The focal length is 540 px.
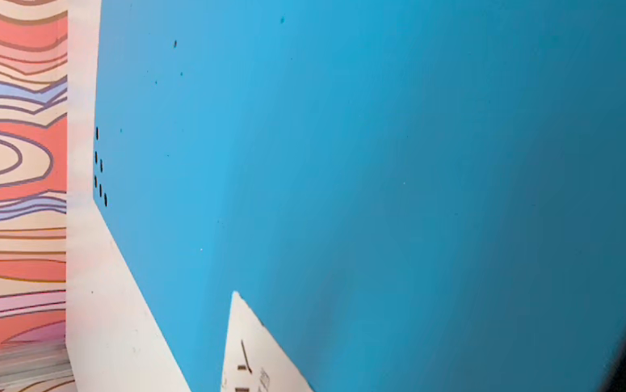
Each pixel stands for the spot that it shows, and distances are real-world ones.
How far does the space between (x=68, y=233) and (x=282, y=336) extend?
18.92 inches

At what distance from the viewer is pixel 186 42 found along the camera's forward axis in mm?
203

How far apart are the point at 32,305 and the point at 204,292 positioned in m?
0.541

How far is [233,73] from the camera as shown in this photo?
0.164 meters

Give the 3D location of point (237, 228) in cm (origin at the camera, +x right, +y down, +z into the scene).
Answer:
(-2.4, 0.9, 16.5)

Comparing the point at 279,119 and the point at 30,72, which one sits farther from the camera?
the point at 30,72

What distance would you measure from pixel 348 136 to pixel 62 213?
1.804 ft

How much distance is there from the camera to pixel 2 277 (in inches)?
23.06

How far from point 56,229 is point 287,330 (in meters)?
0.531

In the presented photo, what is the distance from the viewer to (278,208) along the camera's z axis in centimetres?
14.5

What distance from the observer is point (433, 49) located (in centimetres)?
10.1

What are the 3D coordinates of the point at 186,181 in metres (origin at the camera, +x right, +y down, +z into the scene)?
(-0.049, -0.005, 0.203)

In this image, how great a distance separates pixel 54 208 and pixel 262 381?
504 mm

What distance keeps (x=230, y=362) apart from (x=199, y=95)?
0.086 meters

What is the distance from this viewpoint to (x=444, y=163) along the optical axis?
10.0cm

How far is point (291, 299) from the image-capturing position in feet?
0.457

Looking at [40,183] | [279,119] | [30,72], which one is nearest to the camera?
[279,119]

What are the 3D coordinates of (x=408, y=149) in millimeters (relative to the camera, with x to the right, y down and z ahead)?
(16, -8, 106)

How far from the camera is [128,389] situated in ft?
1.239

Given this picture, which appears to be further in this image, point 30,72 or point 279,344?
point 30,72

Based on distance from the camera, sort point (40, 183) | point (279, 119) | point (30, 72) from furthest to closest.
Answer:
point (40, 183) > point (30, 72) > point (279, 119)

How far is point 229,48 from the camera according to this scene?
0.167 meters
